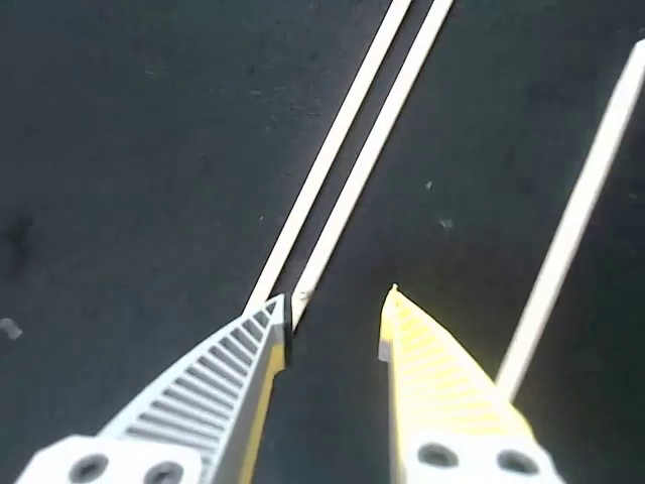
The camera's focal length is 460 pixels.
> How far from the camera would you say pixel (63, 70) is, in inches? A rough figure will do.
7 inches
> Let me know the depth of pixel (548, 272). In inches, please. A rough figure will do.
6 inches
> How far is pixel (550, 283) from me, looking through this camera, in inches? A rough figure will do.
6 inches
> Guess how far pixel (541, 309) is from the lens. In inches, please. A rough figure will do.
6 inches
> Could you estimate how far pixel (526, 217) is from the camera, in inches? A rough figure will do.
6 inches
